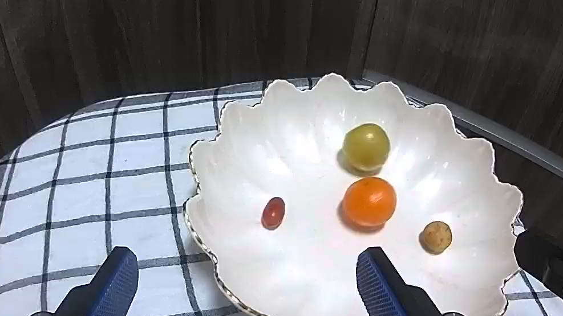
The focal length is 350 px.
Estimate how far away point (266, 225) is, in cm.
29.0
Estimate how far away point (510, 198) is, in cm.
24.3
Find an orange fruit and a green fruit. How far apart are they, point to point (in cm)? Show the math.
Orange fruit: at (369, 202), depth ~ 27.5 cm
Green fruit: at (365, 147), depth ~ 30.8 cm
Difference across the image ~ 4.8 cm
Depth difference = 30.8 - 27.5 = 3.3 cm
Distance = sqrt(difference across the image**2 + depth difference**2) = sqrt(4.8**2 + 3.3**2) = 5.8 cm
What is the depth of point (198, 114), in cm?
40.9
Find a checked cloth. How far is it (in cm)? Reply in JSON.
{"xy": [69, 205], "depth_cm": 30.1}
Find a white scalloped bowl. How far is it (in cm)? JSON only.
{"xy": [297, 285], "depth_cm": 25.2}
